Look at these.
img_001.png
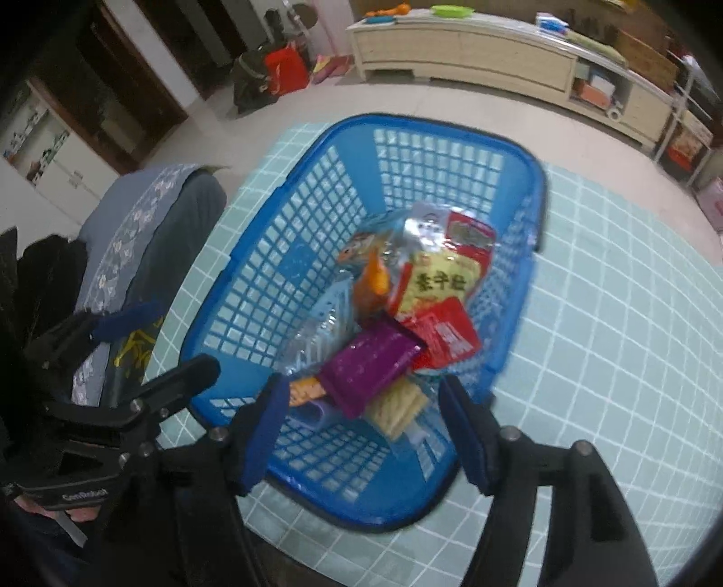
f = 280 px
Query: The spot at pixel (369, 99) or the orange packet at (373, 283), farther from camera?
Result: the spot at pixel (369, 99)
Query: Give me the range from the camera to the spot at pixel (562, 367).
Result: ~20.8 centimeters
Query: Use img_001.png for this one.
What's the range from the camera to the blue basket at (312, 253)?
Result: ~24.0 centimeters
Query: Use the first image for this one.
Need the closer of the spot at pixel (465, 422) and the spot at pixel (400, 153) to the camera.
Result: the spot at pixel (465, 422)
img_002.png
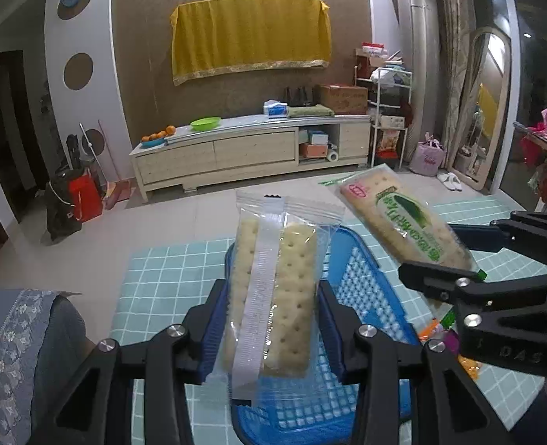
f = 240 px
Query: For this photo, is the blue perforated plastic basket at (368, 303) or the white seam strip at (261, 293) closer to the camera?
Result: the white seam strip
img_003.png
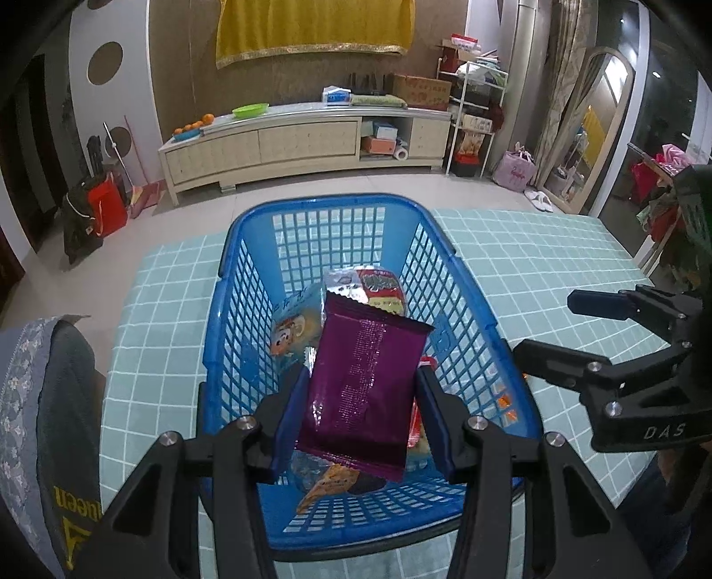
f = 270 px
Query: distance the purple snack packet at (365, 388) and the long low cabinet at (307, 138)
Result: ~147.5 centimeters
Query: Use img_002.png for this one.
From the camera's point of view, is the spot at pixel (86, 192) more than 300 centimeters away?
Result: no
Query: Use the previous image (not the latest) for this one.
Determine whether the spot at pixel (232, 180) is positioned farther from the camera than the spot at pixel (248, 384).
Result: yes
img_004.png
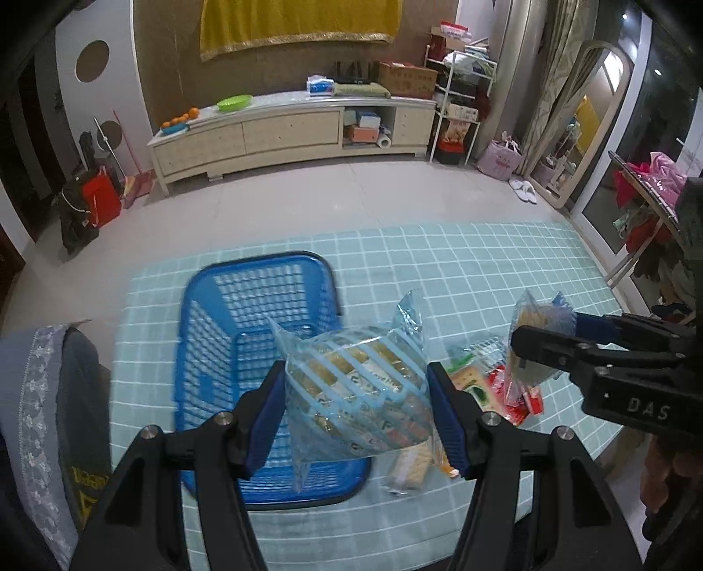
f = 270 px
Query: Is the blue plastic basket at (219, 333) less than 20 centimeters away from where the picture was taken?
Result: no
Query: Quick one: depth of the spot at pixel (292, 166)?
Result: ~144.0 centimeters
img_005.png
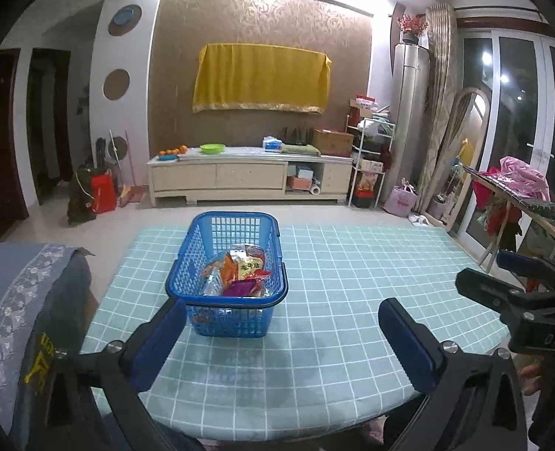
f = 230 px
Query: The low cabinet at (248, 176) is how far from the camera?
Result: ~173.5 centimeters
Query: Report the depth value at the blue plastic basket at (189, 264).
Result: ~39.6 centimeters
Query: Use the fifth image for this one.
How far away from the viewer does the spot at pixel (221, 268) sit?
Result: ~44.4 centimeters
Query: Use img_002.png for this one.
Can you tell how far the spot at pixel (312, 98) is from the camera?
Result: ~167.2 centimeters
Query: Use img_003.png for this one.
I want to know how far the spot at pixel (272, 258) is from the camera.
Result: ~26.3 centimeters
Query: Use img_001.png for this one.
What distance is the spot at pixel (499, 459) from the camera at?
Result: ~6.5 centimeters
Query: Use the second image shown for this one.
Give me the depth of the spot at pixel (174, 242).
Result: ~118.7 centimeters
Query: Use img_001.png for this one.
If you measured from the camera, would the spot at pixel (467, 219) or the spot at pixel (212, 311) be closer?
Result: the spot at pixel (212, 311)
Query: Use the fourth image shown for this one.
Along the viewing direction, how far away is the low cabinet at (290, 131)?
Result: ~125.1 centimeters
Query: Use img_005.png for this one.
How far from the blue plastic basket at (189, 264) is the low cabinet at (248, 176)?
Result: ~141.7 centimeters
